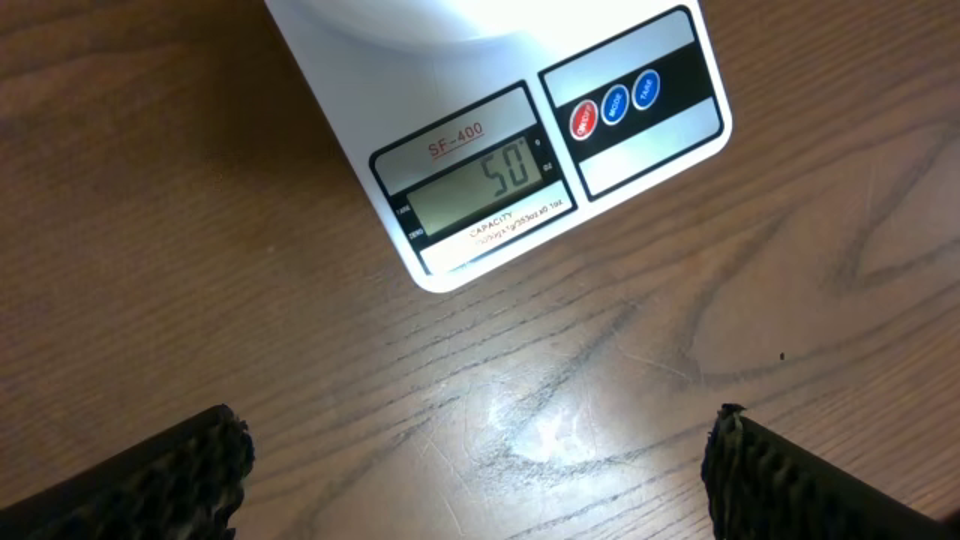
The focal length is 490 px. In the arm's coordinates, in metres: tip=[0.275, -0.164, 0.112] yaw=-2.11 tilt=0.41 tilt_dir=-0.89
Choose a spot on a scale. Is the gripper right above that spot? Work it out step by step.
Scale: pixel (495, 179)
Spot straight below the gripper: (442, 327)
Gap right in the image ≈ 0.019 m
Gap up in the image ≈ 0.063 m
Image right, in the arm's axes = (cos(yaw), sin(yaw)) = (cos(-2.11), sin(-2.11)) = (-0.513, -0.858)
Image up, in the arm's axes = (-sin(yaw), cos(yaw)) = (0.858, -0.513)
Move = gap right · image right + gap up · image up = 0.019 · (-0.513, -0.858) + 0.063 · (0.858, -0.513) = (0.044, -0.049) m
Goal = tip + move = (0.275, -0.164) + (0.044, -0.049) = (0.319, -0.213) m
Length of the move = √(0.044² + (-0.049)²) = 0.066 m
Lined up (within 0.02 m)? 0.066 ≥ 0.02, so no
